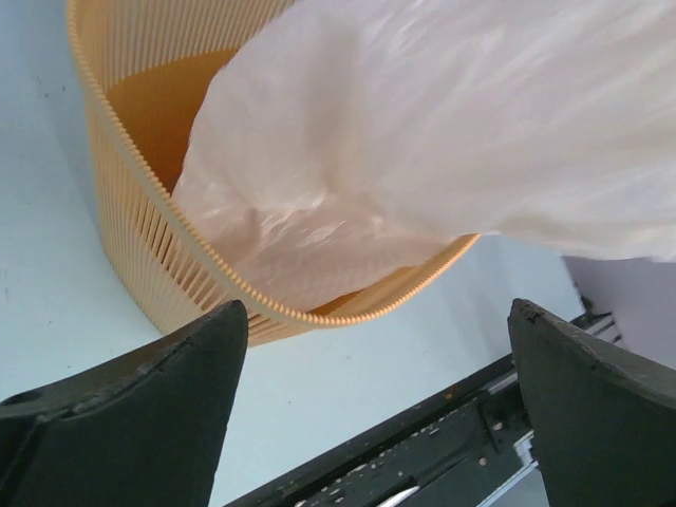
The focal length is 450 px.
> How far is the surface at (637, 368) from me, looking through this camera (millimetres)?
82 millimetres.
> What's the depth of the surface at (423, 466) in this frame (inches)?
21.8 inches.
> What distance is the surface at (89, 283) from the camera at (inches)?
18.2 inches.
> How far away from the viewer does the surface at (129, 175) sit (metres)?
0.244 metres.
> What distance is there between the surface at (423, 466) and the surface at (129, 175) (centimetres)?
48.3 centimetres.
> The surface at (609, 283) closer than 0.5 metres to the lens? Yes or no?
No.
